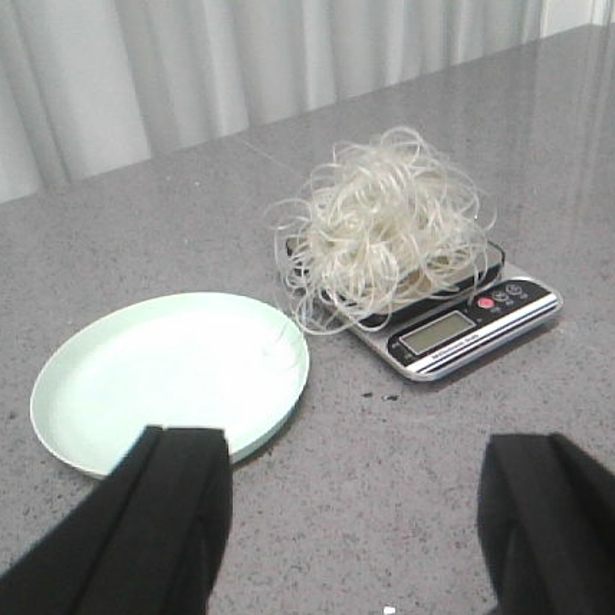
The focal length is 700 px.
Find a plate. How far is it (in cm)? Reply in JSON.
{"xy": [216, 359], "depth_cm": 51.0}
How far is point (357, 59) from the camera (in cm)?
95.7
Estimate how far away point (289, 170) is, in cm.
78.3
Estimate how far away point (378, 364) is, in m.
0.51
